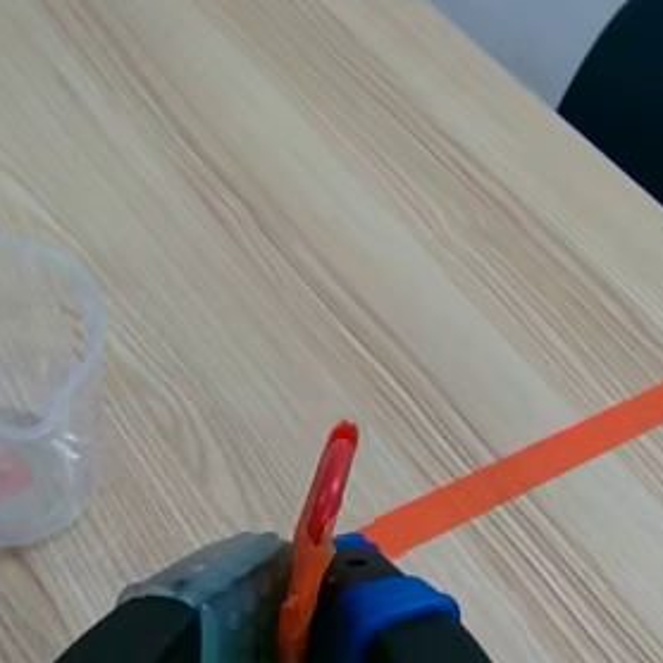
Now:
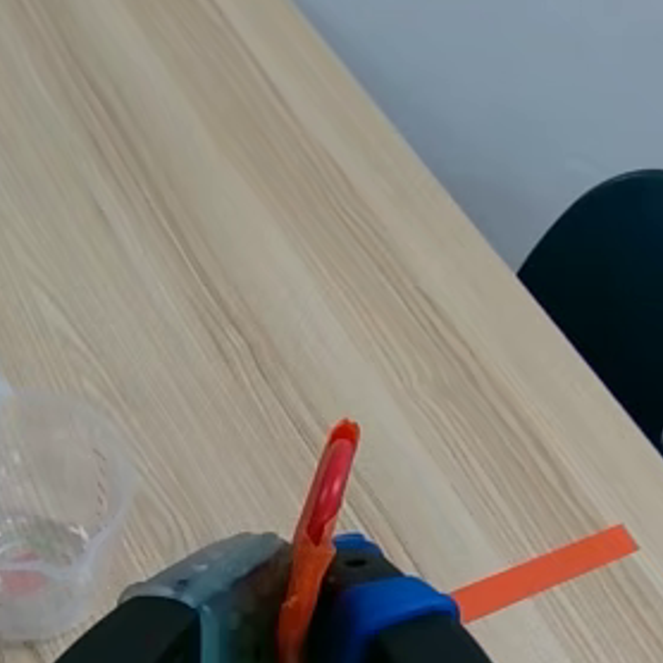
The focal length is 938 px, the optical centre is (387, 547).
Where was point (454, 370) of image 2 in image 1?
[492, 213]
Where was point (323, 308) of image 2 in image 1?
[332, 162]
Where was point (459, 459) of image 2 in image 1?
[509, 306]
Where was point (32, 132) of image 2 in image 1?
out of view
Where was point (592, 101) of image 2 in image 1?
out of view
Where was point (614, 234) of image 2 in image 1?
[661, 49]
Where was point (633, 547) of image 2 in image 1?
out of view
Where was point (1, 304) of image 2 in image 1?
out of view
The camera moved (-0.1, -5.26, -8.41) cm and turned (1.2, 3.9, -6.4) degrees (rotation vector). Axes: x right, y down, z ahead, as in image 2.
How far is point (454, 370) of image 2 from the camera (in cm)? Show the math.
In image 1: (492, 213)
Lens distortion: small
Without the rotation = (492, 213) rotated by (-1.2, -3.9, 6.4) degrees = (462, 247)
Parallax in y = 247 - 370 = -123 px
Pixels from centre = 247 - 547 = -300 px
Depth = (focal length * move down - pixels from centre * move ahead) / parallax = (938 * (-5.26) - (-300) * (-8.41)) / (-123) = (-4933.88 - 2523) / (-123) = -7456.88 / (-123) = 60.6 cm
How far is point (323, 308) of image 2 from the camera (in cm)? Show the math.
In image 1: (332, 162)
Lens distortion: small
Without the rotation = (332, 162) rotated by (-1.2, -3.9, 6.4) degrees = (311, 176)
Parallax in y = 176 - 308 = -132 px
Pixels from centre = 176 - 547 = -371 px
Depth = (focal length * move down - pixels from centre * move ahead) / parallax = (938 * (-5.26) - (-371) * (-8.41)) / (-132) = (-4933.88 - 3120.11) / (-132) = -8053.99 / (-132) = 61.0 cm
